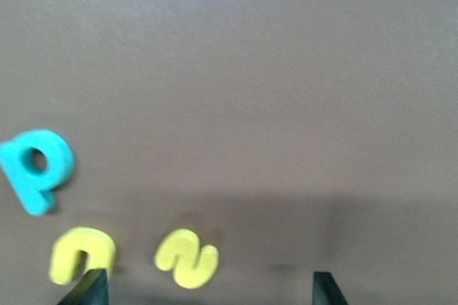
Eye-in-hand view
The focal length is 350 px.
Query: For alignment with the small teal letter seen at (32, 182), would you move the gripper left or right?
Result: left
